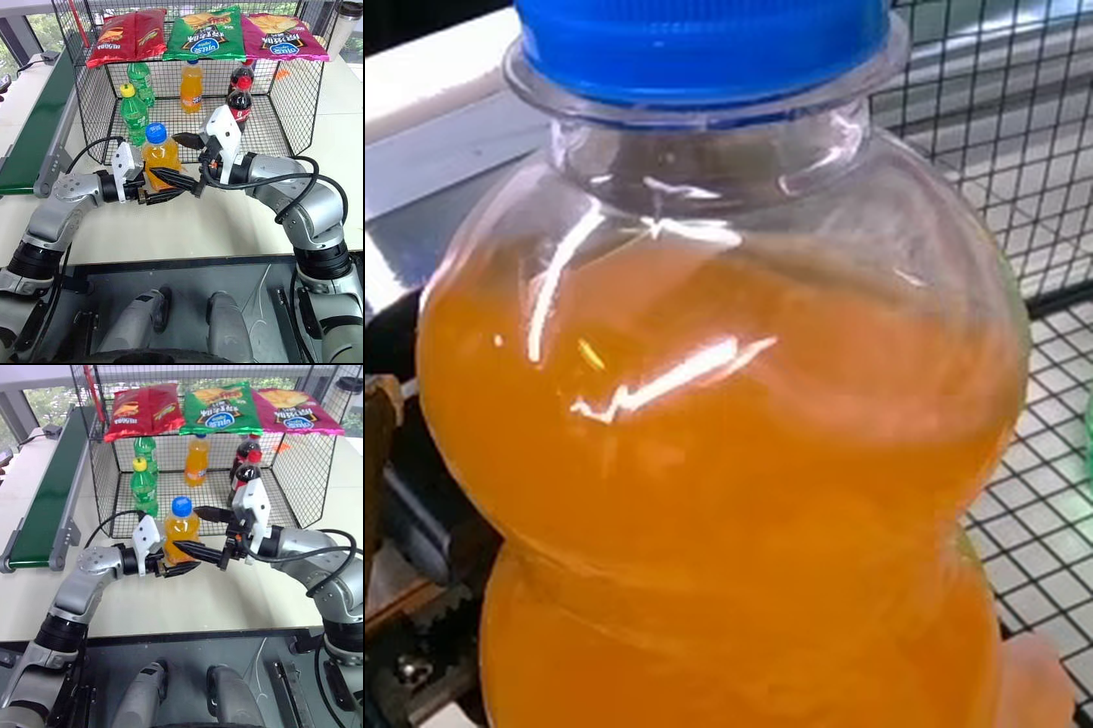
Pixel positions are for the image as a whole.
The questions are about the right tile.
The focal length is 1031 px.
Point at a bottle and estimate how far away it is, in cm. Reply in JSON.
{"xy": [724, 484], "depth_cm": 8.0}
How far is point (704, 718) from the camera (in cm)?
10.0
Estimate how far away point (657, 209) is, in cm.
8.0
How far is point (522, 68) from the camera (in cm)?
8.3
